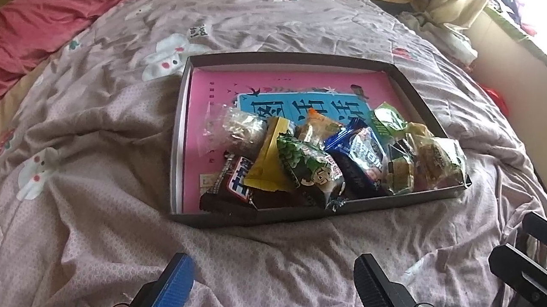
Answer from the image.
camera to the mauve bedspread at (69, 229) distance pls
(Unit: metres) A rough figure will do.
Approx. 0.17 m.
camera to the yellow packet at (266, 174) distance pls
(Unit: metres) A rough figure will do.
Approx. 0.19 m.
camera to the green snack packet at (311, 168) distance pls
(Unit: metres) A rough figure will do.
Approx. 0.19 m.
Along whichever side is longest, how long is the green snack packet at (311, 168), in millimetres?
Approx. 66 mm.
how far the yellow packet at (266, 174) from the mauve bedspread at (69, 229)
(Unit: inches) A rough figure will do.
Approx. 7 in.
